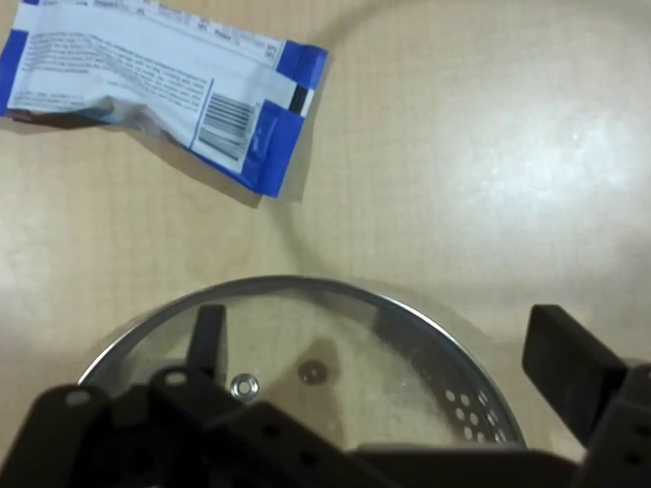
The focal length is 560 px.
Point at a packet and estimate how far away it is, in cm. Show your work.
Location: (129, 63)
Edge pixels: (8, 38), (302, 124)
Size in pixels = √((302 − 8)² + (124 − 38)²) = 306 px
Actual size ≈ 13.7 cm
Distance = focal length × actual size / size in pixels = 560 × 13.7 / 306 = 25.1 cm
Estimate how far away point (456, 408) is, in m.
0.255
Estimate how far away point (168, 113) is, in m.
0.234
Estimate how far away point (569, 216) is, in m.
0.257
